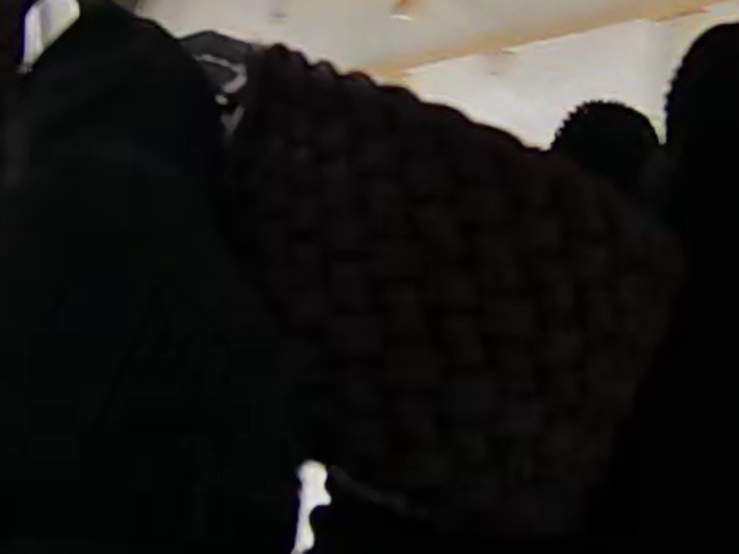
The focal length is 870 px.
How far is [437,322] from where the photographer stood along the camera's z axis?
0.293ft

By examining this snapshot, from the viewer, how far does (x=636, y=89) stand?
49.3 cm

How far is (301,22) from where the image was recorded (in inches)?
26.29

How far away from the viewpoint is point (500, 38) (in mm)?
553

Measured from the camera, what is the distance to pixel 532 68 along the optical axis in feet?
1.765
